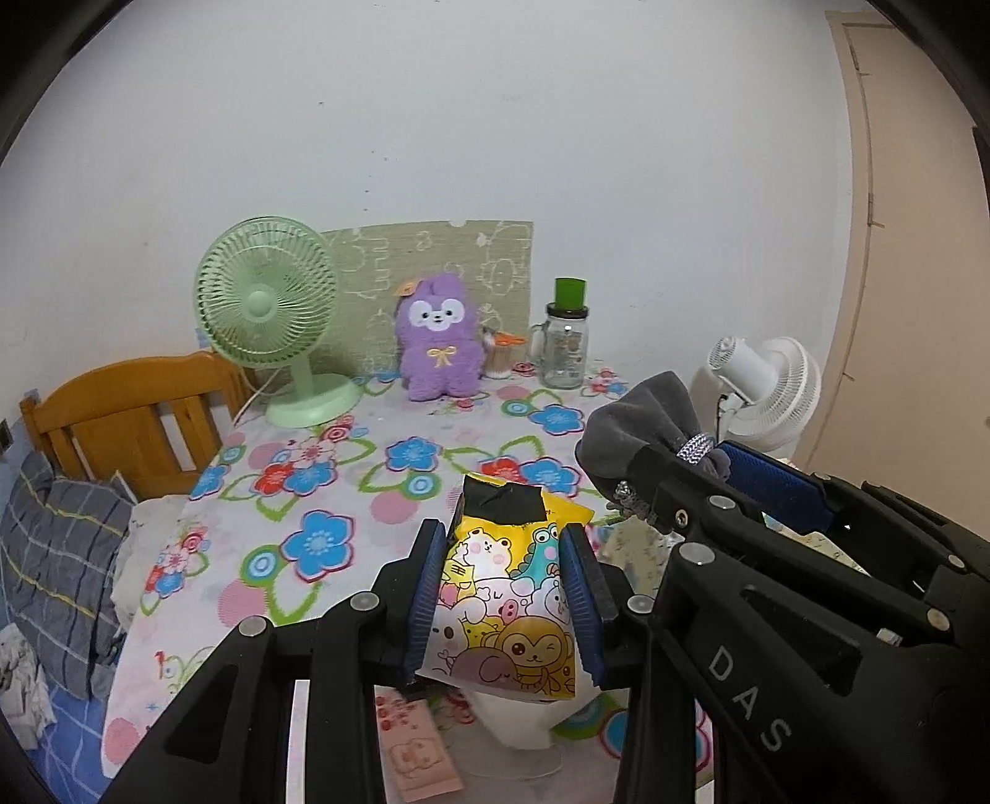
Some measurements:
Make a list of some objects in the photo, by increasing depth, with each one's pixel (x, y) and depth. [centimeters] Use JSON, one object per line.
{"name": "green electric fan", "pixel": [265, 289], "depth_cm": 38.9}
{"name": "purple plush toy", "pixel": [436, 326], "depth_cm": 59.4}
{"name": "glass jar", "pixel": [557, 347], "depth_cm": 62.3}
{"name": "white electric fan", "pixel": [773, 388], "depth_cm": 68.5}

